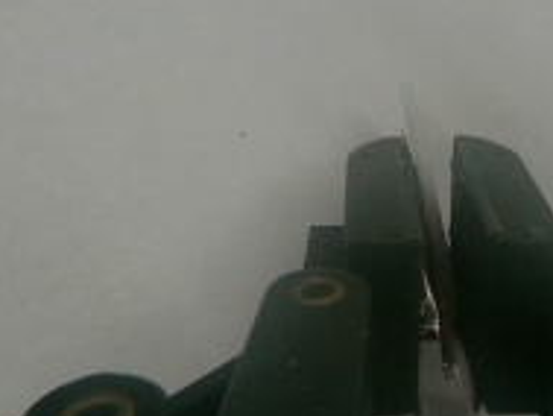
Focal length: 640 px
**Question:** Estimate the camera's range to the spot at column 516, row 71.
A: 343 mm B: 129 mm C: 211 mm
**Answer:** B

**Question:** Estimate the camera's range to the spot at column 115, row 241.
A: 324 mm B: 189 mm C: 110 mm D: 557 mm
**Answer:** C

**Question:** Estimate the camera's range to the spot at column 4, row 33.
A: 41 mm B: 23 mm C: 127 mm D: 72 mm
**Answer:** C

**Question:** Estimate the camera's range to the spot at column 80, row 21.
A: 129 mm B: 1033 mm C: 258 mm D: 516 mm
**Answer:** A

**Question:** Estimate the camera's range to the spot at column 493, row 65.
A: 80 mm B: 50 mm C: 130 mm D: 209 mm
**Answer:** C

**Question:** Estimate the camera's range to the spot at column 54, row 341.
A: 64 mm B: 103 mm
**Answer:** B

**Question:** How much distance lies between the spot at column 516, row 71 and the spot at column 80, row 21, point to point?
A: 48 mm B: 162 mm C: 296 mm D: 88 mm
**Answer:** D

**Question:** The spot at column 533, row 130 — depth?
A: 221 mm B: 397 mm C: 123 mm
**Answer:** C

